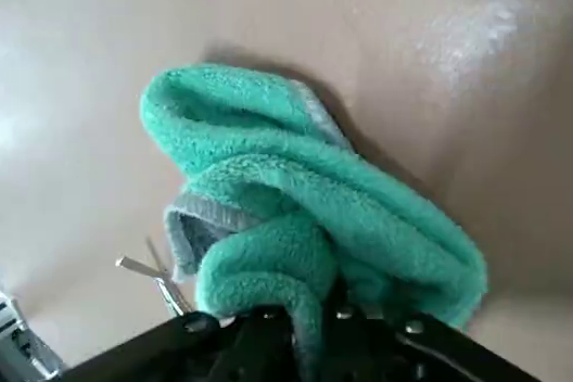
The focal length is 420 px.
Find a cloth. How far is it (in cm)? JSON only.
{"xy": [281, 212], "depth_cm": 13.1}
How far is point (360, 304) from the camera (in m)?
0.132
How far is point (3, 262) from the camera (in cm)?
49.1
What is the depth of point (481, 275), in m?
0.126
